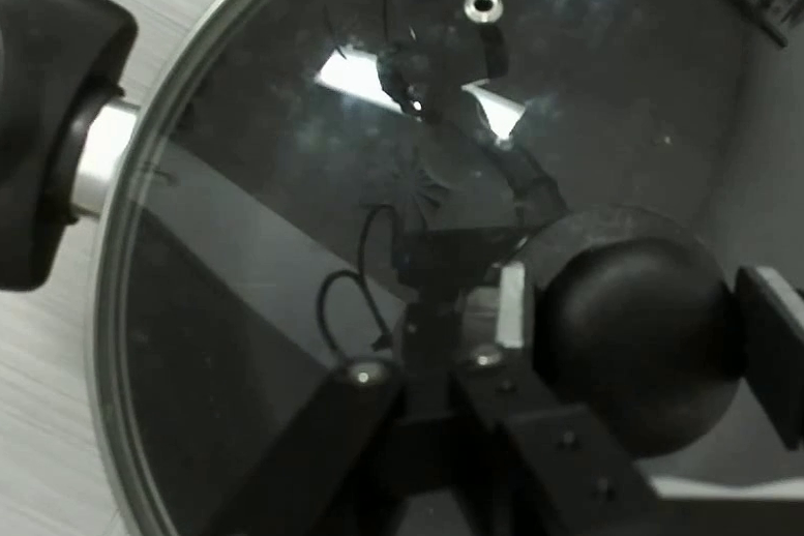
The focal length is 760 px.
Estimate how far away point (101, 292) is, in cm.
20.1
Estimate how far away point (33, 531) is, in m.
0.295
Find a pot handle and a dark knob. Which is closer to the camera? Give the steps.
Pot handle: pixel (52, 135), depth ≈ 19.9 cm
Dark knob: pixel (642, 341), depth ≈ 15.7 cm
Depths: 15.7 < 19.9
Answer: dark knob
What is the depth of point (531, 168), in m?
0.213
